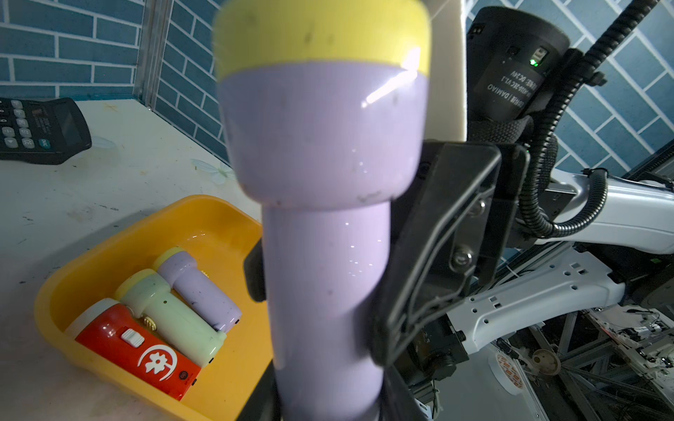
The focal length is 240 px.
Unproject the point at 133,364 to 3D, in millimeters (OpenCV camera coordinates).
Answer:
(-175, 117, 210)

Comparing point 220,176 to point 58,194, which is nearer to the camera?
point 58,194

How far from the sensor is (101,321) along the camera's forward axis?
0.21 metres

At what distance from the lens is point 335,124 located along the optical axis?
4.3cm

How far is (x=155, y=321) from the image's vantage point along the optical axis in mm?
246

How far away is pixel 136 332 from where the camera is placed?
225mm

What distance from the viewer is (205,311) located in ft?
0.91

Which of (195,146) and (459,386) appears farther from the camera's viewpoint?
(195,146)

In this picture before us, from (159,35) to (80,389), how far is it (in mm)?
637

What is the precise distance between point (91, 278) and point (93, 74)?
1.578 ft

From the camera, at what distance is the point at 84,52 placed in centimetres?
44.4

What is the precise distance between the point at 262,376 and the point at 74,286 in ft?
0.83

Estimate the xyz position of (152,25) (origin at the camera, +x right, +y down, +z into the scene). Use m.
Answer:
(-0.381, -0.405, 0.510)

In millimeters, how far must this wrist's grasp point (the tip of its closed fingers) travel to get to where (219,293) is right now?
248

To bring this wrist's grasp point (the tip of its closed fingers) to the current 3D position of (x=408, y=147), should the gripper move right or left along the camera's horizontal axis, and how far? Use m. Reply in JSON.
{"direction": "right", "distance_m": 0.017}

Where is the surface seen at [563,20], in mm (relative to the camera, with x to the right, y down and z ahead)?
(404, -331, 408)

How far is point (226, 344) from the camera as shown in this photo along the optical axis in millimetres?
302

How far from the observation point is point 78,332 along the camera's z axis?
0.649 feet

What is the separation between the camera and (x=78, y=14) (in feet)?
1.33

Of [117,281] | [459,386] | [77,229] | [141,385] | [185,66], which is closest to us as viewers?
[141,385]

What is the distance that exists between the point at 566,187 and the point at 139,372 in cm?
39.4

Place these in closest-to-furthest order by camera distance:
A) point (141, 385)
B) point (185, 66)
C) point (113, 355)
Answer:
point (141, 385), point (113, 355), point (185, 66)

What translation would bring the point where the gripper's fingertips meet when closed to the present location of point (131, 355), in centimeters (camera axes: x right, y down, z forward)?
(-17.9, 6.0, 11.8)

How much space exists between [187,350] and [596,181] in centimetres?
40.9

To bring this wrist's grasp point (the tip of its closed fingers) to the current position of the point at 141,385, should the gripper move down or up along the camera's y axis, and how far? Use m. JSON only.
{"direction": "down", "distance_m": 0.064}

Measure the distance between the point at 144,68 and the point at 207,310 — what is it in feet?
1.94

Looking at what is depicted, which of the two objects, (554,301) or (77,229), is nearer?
(77,229)
